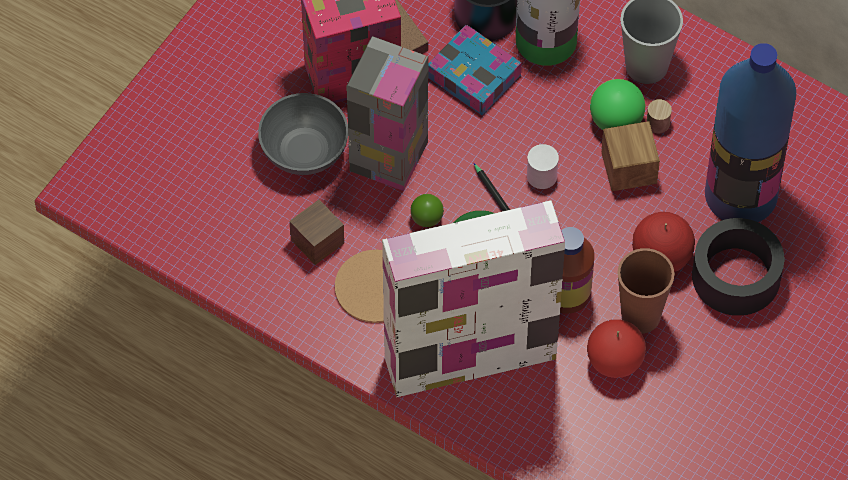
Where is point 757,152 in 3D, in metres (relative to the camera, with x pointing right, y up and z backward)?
(0.384, 0.101, -3.965)

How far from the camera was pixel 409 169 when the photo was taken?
412.1 cm

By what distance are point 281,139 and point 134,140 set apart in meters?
0.18

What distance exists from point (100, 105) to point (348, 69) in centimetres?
93.9

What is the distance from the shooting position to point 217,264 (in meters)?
4.09

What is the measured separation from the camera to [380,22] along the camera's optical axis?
4.07m

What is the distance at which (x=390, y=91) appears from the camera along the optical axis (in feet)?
13.04

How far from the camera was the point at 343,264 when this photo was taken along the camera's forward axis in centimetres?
408.2

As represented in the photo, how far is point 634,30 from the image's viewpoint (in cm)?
419.4

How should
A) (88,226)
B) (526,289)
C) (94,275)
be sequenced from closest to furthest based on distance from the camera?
(526,289) < (88,226) < (94,275)

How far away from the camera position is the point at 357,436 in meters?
4.74

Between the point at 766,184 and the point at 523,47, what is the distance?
0.37 metres

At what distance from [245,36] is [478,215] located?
436 mm

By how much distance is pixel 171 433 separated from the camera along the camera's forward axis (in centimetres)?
474.0

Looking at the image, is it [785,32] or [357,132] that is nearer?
[357,132]

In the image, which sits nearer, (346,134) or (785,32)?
(346,134)

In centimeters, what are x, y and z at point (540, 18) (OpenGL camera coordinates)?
(14.0, 26.6, -413.3)

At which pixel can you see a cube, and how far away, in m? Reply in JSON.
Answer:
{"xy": [317, 232], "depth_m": 4.056}
